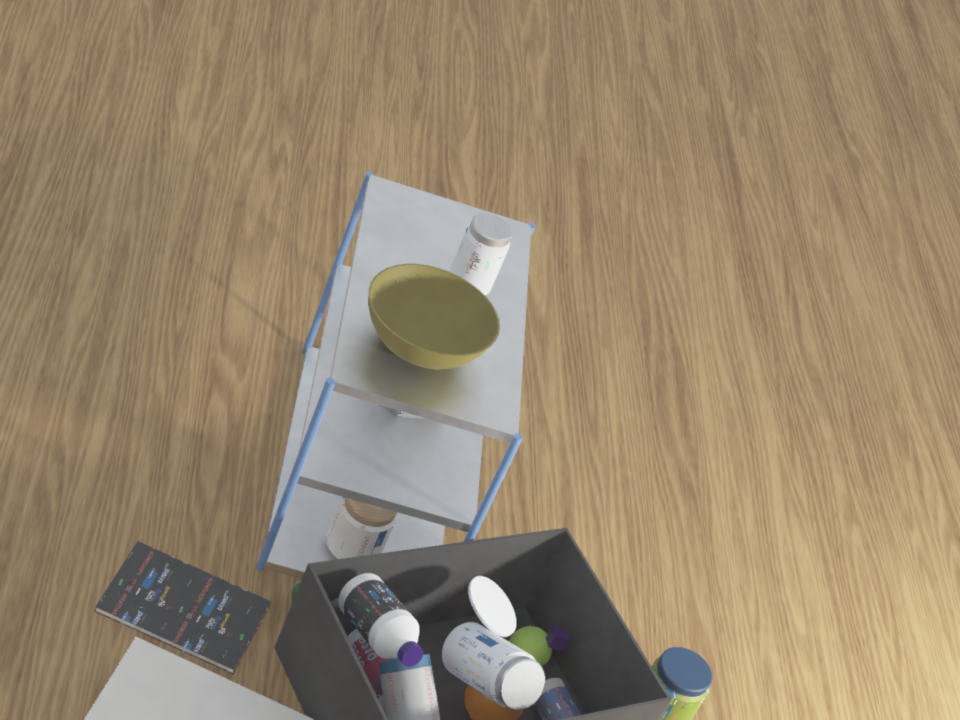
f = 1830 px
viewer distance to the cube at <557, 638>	2.49 m
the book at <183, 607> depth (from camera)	2.41 m
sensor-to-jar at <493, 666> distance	2.29 m
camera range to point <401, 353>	2.33 m
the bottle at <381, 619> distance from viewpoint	2.28 m
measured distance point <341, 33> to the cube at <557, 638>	1.61 m
